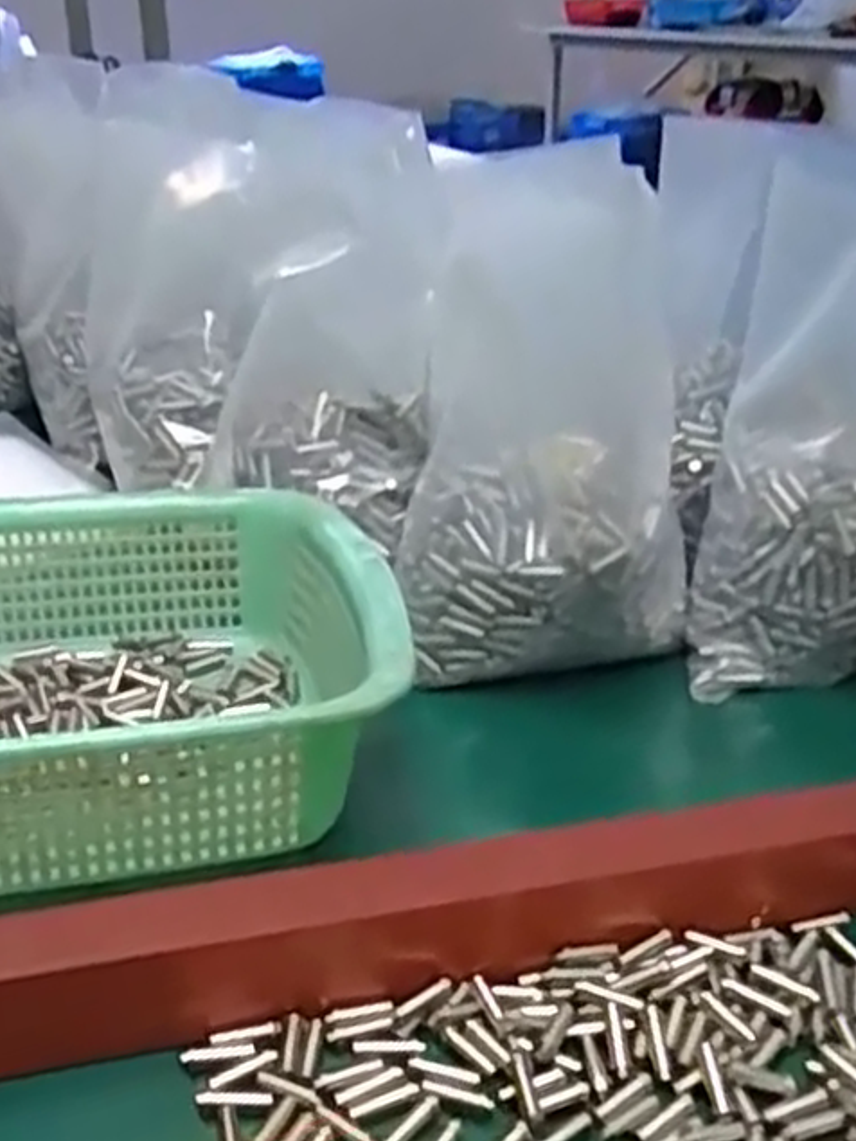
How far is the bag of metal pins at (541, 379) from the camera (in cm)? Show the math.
Edge pixels: (520, 150), (551, 671)
Real size ~ 23.8 cm
Size in the image = sqrt((551 - 520)**2 + (671 - 150)**2) = 522 px
Focal length ~ 1200 px
Distance from the camera = focal length * real size / size in the image = 1200 * 23.8 / 522 = 54.7 cm
